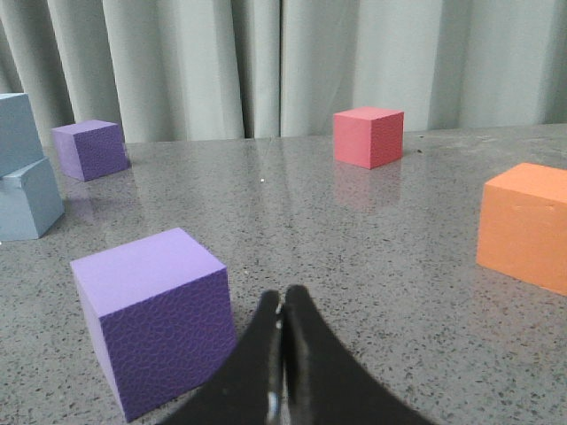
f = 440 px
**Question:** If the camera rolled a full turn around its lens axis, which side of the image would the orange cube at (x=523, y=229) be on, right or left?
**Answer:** Right.

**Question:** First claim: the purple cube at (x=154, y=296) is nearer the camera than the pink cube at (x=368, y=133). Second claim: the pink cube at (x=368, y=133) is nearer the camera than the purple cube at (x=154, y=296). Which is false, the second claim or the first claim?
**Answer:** The second claim.

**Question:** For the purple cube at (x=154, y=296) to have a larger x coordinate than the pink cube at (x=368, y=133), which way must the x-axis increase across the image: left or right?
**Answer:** Left.

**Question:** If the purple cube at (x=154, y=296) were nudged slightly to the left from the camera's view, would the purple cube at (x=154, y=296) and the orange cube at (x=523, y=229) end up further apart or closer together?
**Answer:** Further apart.

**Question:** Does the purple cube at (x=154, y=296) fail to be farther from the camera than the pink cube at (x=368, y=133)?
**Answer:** Yes.

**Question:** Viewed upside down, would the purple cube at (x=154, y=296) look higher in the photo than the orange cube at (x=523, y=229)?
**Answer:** Yes.

